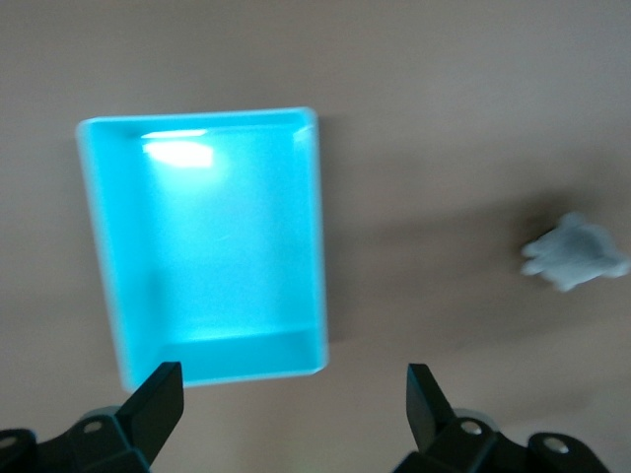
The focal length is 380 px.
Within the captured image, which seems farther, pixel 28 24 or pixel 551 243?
pixel 551 243

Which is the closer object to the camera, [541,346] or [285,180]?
[285,180]

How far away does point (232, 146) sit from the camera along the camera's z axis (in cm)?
51.0

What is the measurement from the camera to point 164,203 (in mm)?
516

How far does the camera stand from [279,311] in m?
0.570

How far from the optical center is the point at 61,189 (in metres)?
0.495

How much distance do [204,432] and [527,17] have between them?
2.531 feet

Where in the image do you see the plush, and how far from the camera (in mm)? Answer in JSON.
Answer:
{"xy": [575, 253], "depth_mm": 535}

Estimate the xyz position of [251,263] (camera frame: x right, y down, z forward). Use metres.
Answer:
(-0.095, 0.033, 0.548)

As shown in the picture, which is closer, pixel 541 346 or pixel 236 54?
pixel 236 54

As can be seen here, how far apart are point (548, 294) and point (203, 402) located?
1.897ft

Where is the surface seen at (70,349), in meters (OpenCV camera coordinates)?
(-0.355, 0.156, 0.542)

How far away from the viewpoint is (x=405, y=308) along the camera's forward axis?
593 millimetres

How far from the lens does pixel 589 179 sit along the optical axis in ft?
1.924

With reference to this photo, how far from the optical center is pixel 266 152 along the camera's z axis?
0.517 meters

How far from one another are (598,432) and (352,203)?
0.636 metres

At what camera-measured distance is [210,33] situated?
1.566 ft

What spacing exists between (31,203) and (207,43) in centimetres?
30.9

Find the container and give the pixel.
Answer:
(316, 229)
